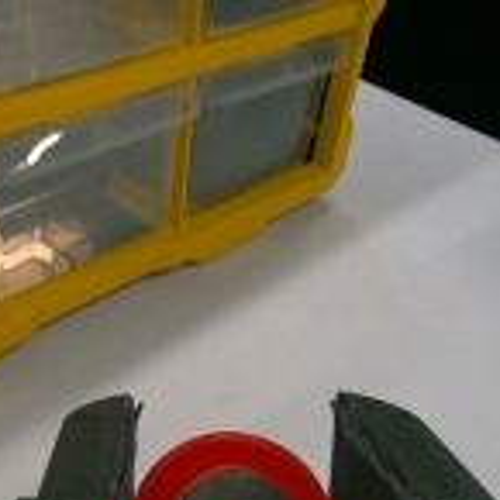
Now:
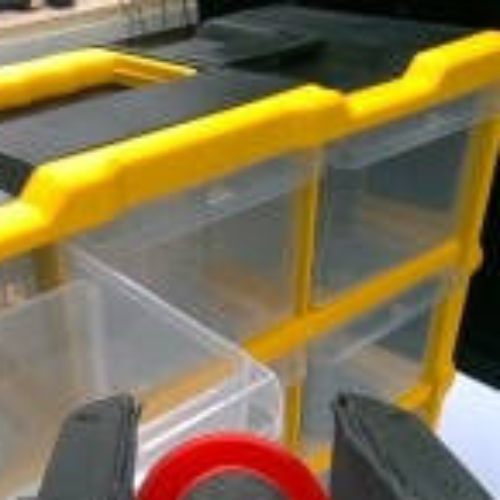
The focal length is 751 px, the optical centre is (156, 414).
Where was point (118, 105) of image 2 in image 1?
out of view
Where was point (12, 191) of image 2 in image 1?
out of view
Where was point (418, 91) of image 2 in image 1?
out of view
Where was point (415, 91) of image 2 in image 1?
out of view
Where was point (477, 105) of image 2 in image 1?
out of view
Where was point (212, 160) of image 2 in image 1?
out of view
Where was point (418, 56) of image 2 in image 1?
out of view
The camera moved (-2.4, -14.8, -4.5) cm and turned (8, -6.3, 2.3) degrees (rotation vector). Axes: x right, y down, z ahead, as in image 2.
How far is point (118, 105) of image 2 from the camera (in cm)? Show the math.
In image 1: out of view, so can't triangulate
Depth by eye: about 27.9 cm
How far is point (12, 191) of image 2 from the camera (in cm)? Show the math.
In image 1: out of view, so can't triangulate
Depth by eye: about 23.8 cm
